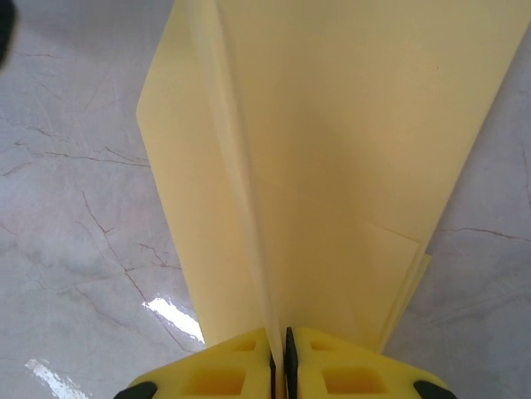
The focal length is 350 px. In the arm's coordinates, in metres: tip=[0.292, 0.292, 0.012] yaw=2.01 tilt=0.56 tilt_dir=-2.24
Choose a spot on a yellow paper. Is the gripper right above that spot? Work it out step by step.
Yellow paper: pixel (366, 95)
Spot straight below the gripper: (286, 342)
Gap right in the picture ≈ 0.023 m
Gap up in the picture ≈ 0.065 m
Picture right, in the arm's axes = (cos(yaw), sin(yaw)) = (cos(2.01), sin(2.01)) = (-0.425, 0.905)
Picture up, in the arm's axes = (-sin(yaw), cos(yaw)) = (-0.905, -0.425)
Move = gap right × picture right + gap up × picture up = 0.023 × (-0.425, 0.905) + 0.065 × (-0.905, -0.425) = (-0.069, -0.007) m
New position = tip + move = (0.292, 0.292) + (-0.069, -0.007) = (0.223, 0.285) m
Length of the move = √((-0.069)² + (-0.007)²) = 0.069 m
Lined up (within 0.02 m)? 0.069 ≥ 0.02, so no
